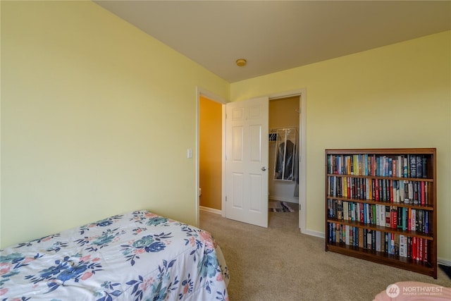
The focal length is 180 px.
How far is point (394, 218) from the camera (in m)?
1.854
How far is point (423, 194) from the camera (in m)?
1.738
